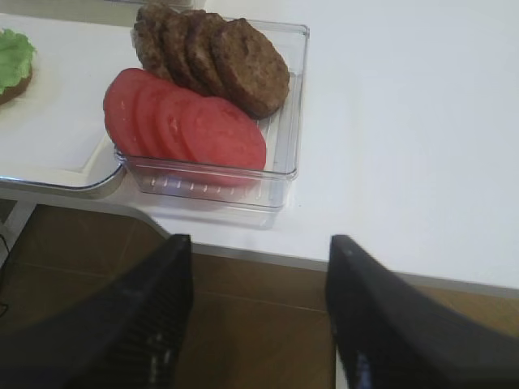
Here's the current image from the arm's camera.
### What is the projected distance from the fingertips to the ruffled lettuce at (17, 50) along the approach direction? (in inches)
11.9

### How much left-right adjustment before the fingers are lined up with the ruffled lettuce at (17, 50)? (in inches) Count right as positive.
-9.2

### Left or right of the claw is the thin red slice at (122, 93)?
left

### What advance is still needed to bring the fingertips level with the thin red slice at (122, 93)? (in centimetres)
19.0

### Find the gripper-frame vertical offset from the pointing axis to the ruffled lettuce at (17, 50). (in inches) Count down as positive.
-1.8

